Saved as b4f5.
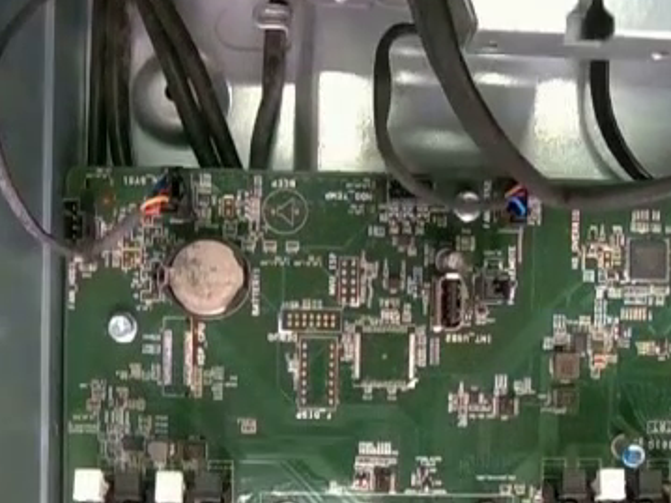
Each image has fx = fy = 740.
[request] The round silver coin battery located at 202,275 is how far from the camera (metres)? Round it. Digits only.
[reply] 0.20
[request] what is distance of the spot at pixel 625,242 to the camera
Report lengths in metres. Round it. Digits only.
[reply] 0.21
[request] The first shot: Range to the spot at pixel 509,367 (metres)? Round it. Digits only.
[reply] 0.21
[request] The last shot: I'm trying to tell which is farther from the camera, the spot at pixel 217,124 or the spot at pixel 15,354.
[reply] spot at pixel 217,124
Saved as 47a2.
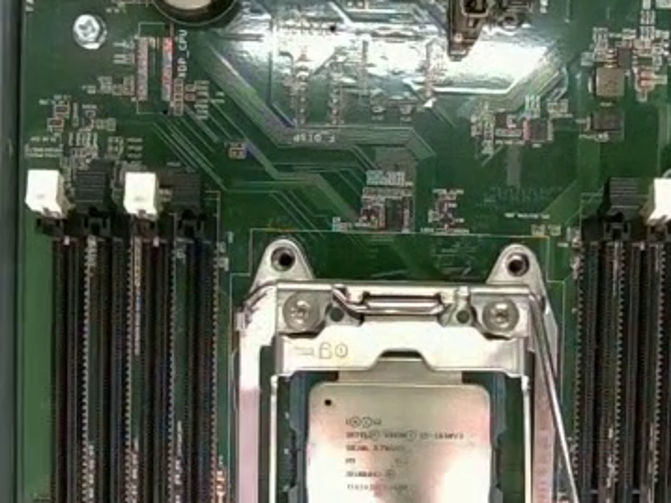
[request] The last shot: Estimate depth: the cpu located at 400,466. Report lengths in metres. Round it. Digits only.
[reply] 0.17
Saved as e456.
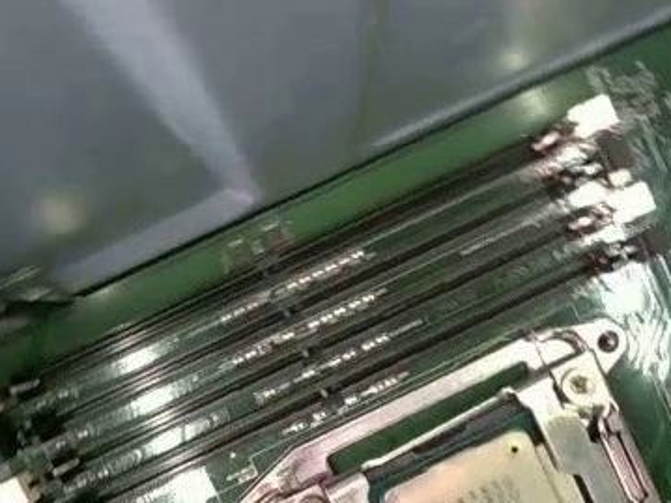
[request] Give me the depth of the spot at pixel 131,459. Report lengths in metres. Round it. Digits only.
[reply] 0.17
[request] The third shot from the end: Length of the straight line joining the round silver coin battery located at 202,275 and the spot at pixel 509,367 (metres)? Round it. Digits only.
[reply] 0.09
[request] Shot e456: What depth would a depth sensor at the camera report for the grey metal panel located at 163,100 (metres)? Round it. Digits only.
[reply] 0.10
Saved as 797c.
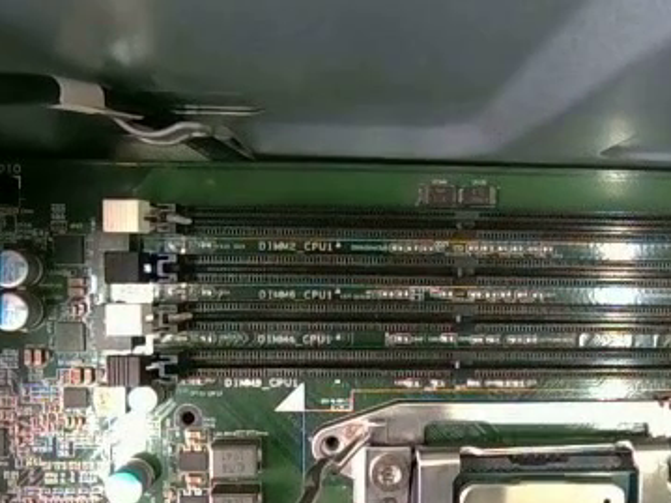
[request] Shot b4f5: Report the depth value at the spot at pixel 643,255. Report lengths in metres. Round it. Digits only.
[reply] 0.21
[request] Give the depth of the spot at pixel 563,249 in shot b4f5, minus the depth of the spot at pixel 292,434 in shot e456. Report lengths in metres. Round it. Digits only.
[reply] 0.03
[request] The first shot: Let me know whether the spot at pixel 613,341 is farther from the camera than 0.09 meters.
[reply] Yes
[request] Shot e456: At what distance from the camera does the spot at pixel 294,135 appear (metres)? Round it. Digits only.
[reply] 0.13
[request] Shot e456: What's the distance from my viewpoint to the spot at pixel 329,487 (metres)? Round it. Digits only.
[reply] 0.17
